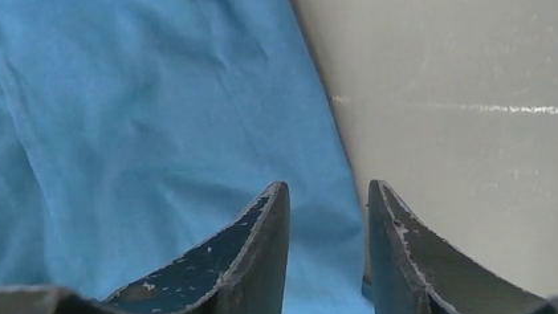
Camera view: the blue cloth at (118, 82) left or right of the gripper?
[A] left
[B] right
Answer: A
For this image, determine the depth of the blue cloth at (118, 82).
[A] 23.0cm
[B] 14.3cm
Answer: A
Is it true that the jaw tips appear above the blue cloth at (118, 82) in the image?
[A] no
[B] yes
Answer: A
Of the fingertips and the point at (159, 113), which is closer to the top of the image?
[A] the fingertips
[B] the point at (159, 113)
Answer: B
